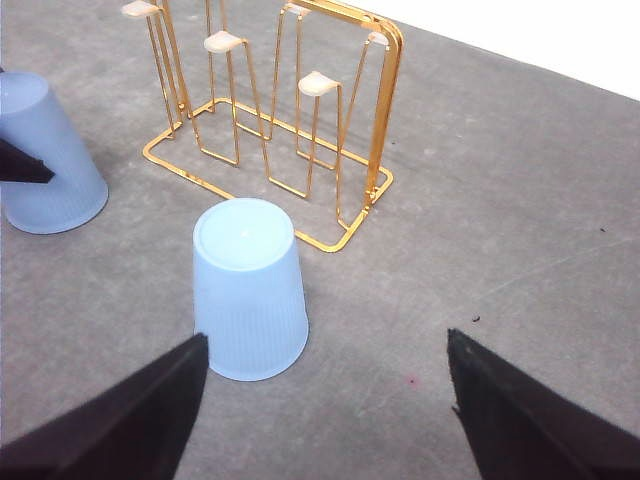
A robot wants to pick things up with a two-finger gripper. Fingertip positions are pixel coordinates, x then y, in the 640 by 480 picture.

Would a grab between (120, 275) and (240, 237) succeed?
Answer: No

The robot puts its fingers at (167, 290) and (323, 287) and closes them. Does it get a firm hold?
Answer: Yes

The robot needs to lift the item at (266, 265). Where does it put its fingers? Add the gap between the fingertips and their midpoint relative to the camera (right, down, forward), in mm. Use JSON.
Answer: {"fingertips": [[176, 283], [314, 269]], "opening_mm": 81, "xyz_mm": [-48, 22, 271]}

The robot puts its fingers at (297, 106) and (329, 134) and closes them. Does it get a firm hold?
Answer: Yes

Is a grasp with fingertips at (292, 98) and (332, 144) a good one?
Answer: Yes

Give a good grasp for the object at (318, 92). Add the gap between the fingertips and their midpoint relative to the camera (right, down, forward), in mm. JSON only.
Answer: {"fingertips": [[301, 99], [333, 140]], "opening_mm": 53, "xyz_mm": [-9, -86, 325]}

